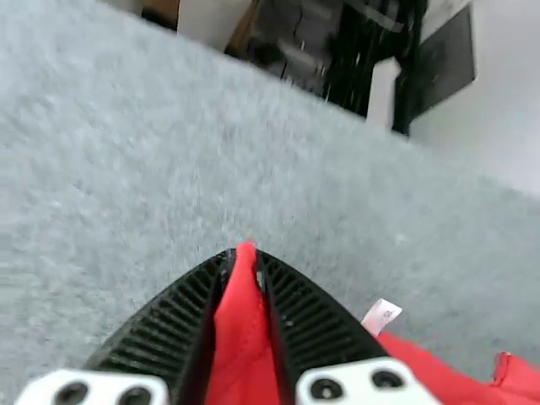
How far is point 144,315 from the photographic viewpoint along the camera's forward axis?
9.6cm

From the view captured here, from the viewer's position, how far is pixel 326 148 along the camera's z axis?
356mm

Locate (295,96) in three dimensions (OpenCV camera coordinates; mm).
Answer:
(34, -96, 364)

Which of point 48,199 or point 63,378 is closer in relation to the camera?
point 63,378

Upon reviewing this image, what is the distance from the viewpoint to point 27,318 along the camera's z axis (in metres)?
0.265

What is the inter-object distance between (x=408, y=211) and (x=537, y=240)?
0.514 ft

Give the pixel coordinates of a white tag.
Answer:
(382, 316)

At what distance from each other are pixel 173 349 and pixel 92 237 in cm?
23.2

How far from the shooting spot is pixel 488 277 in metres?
0.365

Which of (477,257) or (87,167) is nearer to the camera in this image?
(87,167)

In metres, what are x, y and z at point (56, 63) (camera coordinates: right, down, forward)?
(-0.161, -0.106, 0.306)

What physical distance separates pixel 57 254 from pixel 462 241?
352mm

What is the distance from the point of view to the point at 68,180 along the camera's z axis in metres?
0.293

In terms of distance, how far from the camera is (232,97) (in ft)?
1.130

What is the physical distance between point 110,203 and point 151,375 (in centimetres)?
24.2

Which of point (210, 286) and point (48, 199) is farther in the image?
point (48, 199)

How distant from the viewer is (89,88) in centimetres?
30.8

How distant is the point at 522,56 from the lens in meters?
0.635
